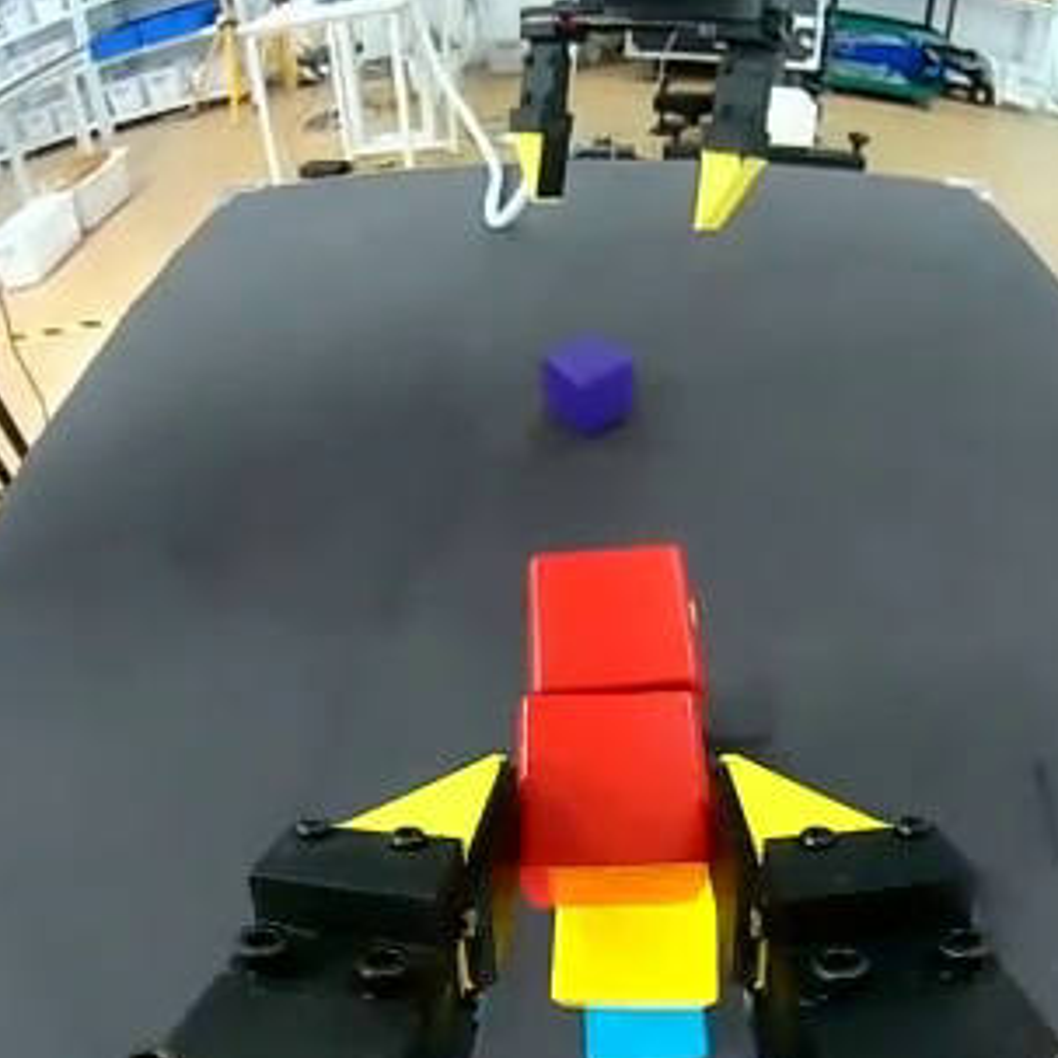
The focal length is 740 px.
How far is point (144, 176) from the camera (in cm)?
274.8
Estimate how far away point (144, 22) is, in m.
2.873
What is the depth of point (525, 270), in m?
0.443
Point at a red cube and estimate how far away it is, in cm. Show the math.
Pixel: (605, 612)
Opposite edges: (529, 621), (696, 621)
Apparent size = 696 − 529 = 167 px
True size ≈ 3.0 cm
Depth = focal length × true size ÷ apparent size = 740 × 3.0 ÷ 167 = 13.3 cm
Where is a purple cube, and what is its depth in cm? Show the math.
Pixel: (584, 375)
Opposite edges: (588, 336), (588, 434)
Apparent size = 434 − 336 = 98 px
True size ≈ 4.5 cm
Depth = focal length × true size ÷ apparent size = 740 × 4.5 ÷ 98 = 34.0 cm
